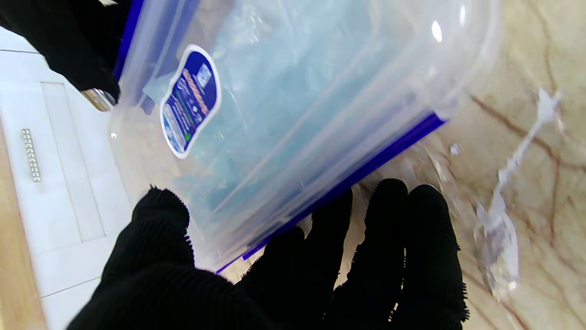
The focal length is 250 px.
Is it the spot at pixel (110, 230) or the spot at pixel (529, 16) that's closer to the camera?
The spot at pixel (529, 16).
Pick the farther one: the spot at pixel (113, 225) or the spot at pixel (550, 294).
The spot at pixel (113, 225).
What distance is there between the spot at pixel (529, 16) and the spot at pixel (110, 230)?
Approx. 44.7 centimetres.
